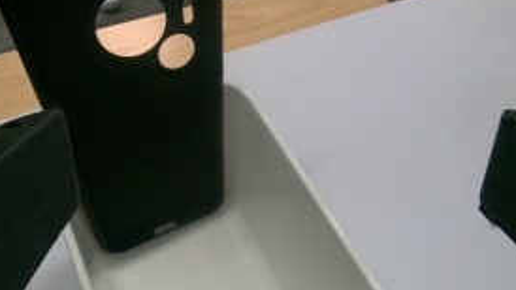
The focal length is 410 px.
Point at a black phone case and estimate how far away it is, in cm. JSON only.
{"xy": [142, 108], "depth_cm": 18.2}
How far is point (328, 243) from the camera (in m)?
0.169
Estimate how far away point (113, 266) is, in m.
0.234
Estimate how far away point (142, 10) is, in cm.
136.5
